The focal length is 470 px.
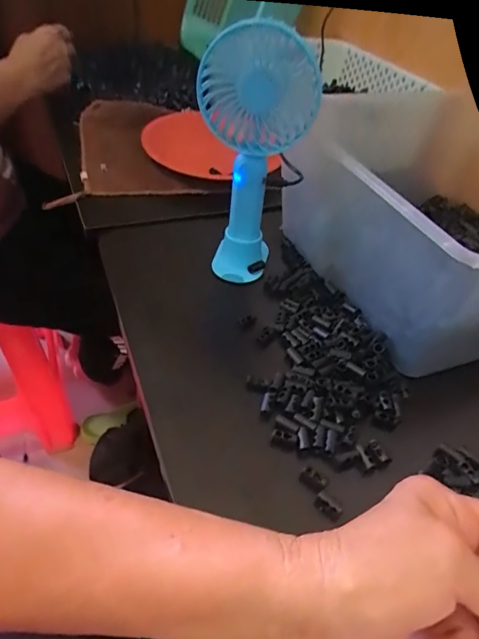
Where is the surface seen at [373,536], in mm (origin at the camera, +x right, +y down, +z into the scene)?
(62, 101, 217)

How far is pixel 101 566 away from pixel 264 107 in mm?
377

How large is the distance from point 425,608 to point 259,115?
0.387m

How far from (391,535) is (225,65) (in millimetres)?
372

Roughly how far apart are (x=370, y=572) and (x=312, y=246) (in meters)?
0.358

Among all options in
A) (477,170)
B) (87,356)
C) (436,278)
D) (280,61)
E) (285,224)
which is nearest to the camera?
(436,278)

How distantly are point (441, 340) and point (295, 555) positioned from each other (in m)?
0.211

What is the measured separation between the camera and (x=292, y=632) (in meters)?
0.210

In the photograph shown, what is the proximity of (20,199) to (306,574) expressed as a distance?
2.325 feet

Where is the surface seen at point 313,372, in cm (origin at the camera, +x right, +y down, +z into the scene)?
(6.1, 4.4, 38.4)

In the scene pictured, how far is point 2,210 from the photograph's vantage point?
2.363ft

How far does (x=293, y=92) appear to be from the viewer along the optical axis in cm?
41.0

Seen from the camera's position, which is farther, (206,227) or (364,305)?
(206,227)

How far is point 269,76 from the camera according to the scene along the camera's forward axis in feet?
1.320

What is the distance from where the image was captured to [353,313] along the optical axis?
1.396ft

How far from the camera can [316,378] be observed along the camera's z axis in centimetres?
37.9

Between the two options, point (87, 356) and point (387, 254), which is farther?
point (87, 356)

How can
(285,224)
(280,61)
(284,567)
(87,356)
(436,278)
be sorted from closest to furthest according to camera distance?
(284,567) < (436,278) < (280,61) < (285,224) < (87,356)

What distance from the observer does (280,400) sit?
36.0cm

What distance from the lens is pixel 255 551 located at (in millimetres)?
222

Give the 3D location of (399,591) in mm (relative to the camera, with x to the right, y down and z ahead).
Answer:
(68, 116, 199)

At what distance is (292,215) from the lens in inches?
21.16

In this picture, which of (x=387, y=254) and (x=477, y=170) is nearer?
(x=387, y=254)
